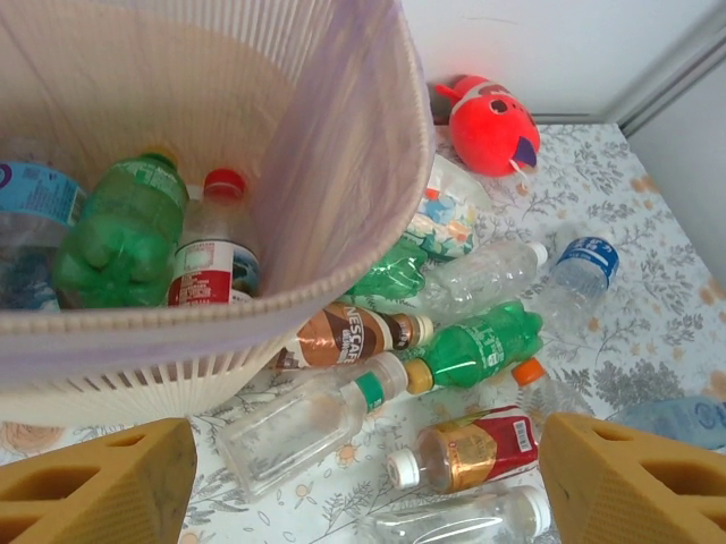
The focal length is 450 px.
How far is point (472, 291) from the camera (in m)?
0.446
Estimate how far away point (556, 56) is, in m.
0.649
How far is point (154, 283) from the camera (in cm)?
26.3
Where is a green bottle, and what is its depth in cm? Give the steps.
Location: (470, 350)
Edges: (460, 322), (484, 377)
Apparent size = sqrt((484 - 460)^2 + (377 - 322)^2) = 60 px
Real size: about 5.5 cm
Distance from the camera = focal length * real size / apparent size = 450 * 5.5 / 60 = 41.2 cm
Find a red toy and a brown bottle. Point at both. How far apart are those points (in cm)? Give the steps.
Red toy: at (495, 133), depth: about 52.0 cm
Brown bottle: at (344, 334), depth: about 37.6 cm
Difference across the image: about 27.5 cm
Depth difference = 52.0 - 37.6 = 14.4 cm
Distance = sqrt(difference across the image^2 + depth difference^2) = sqrt(27.5^2 + 14.4^2) = 31.0 cm
